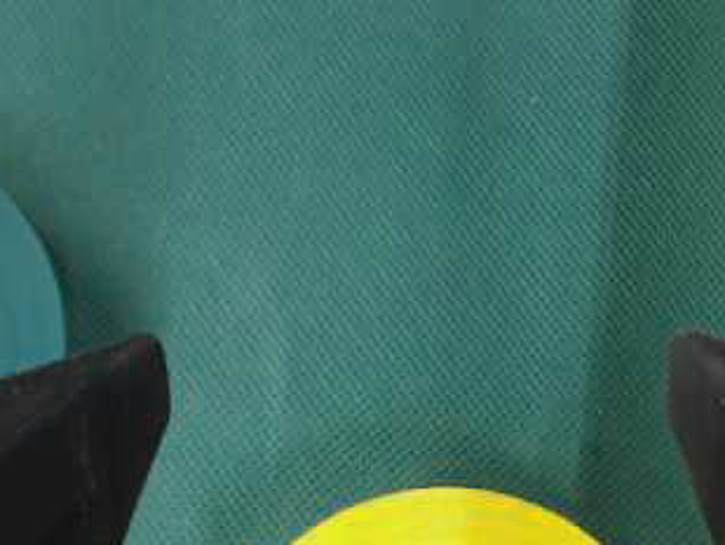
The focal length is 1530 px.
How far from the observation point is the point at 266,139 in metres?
0.26

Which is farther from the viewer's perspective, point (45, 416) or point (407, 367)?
point (407, 367)

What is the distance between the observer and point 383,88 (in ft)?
0.87

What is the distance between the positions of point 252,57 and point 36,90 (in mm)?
37

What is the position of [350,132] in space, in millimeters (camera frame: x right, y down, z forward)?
(-2, -24, 262)

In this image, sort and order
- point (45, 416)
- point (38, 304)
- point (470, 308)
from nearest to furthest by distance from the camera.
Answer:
point (45, 416), point (38, 304), point (470, 308)

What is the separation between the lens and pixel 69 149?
0.26 m

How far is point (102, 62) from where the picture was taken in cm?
26.2

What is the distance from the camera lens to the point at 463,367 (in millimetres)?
253

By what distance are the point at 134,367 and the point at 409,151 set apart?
4.89 inches

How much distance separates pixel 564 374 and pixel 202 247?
64 mm

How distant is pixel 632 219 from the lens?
0.859 ft

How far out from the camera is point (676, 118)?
267 mm

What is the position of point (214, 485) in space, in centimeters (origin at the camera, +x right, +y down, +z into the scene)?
(-2.4, 3.4, 24.6)

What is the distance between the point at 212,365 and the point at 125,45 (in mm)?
57

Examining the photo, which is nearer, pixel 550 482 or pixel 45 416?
pixel 45 416

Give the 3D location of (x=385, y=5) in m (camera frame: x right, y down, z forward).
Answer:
(0.004, -0.047, 0.269)

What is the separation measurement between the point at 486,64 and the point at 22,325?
0.302ft

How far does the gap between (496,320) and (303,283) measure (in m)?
0.03

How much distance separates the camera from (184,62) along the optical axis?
263 mm

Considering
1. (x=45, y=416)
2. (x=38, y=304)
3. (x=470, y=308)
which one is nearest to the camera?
(x=45, y=416)

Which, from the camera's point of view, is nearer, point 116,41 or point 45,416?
point 45,416

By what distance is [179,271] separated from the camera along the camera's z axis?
10.01 inches
